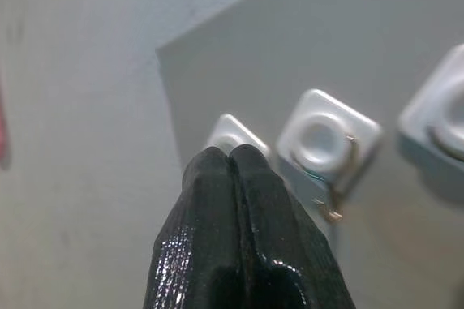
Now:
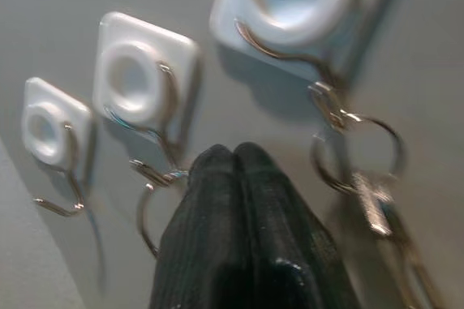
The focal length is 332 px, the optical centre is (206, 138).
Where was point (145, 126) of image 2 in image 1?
[319, 174]
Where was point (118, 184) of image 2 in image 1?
hidden
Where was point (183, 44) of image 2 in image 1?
[371, 126]
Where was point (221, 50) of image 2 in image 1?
[401, 139]
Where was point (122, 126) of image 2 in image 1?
[296, 169]
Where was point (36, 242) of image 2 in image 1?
hidden
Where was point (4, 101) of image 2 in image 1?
[193, 123]
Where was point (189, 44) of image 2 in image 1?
[376, 127]
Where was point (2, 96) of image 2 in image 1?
[193, 119]
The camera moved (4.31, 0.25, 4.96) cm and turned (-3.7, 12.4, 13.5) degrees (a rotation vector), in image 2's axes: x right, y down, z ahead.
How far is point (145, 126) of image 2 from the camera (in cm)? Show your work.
In image 1: (319, 174)
Lens distortion: small
Without the rotation = (319, 174) rotated by (3.7, -12.4, -13.5) degrees = (246, 134)
Disparity in x = 246 - 145 = 101 px
Pixels from centre = 246 - 206 = 40 px
Depth = (focal length × move right - pixels from centre × move ahead) / disparity = (332 × 4.31 - 40 × 4.96) / 101 = (1430.92 - 198.4) / 101 = 1232.52 / 101 = 12.2 cm
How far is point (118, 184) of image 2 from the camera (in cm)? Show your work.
In image 1: hidden, so can't triangulate
Depth ≈ 14.0 cm
